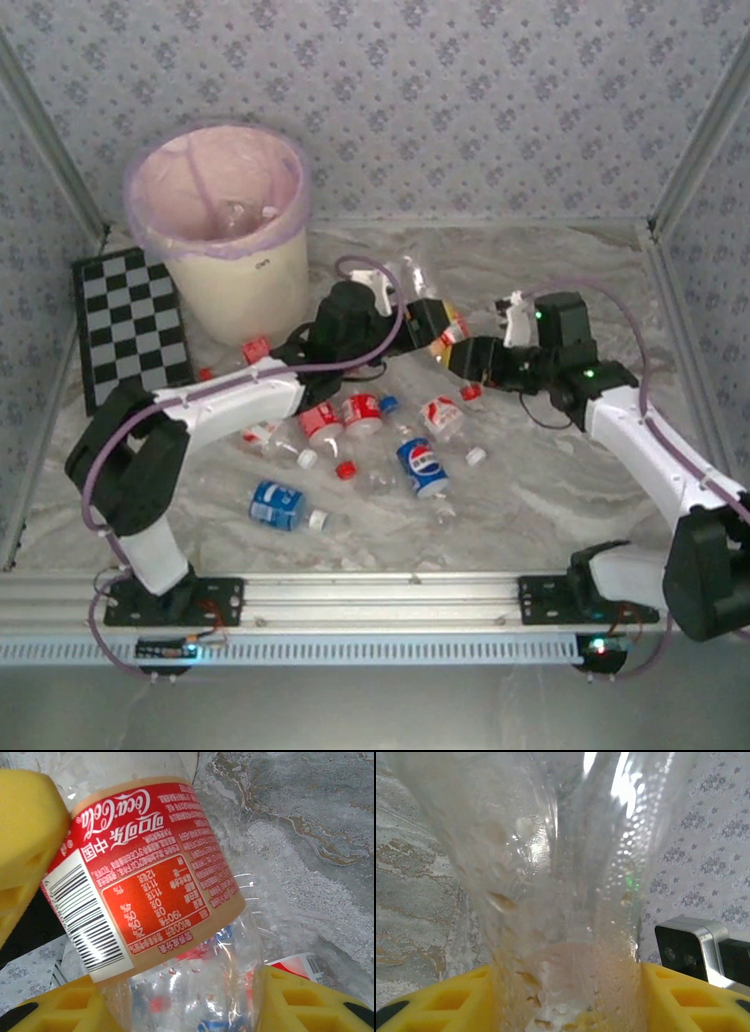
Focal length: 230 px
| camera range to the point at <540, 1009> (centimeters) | 7 |
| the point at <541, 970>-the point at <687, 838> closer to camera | point at <541, 970> |
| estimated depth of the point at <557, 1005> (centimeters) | 7 |
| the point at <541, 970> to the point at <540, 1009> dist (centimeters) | 1 |
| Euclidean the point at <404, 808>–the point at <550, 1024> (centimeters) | 33 |
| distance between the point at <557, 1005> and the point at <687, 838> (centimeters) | 57 |
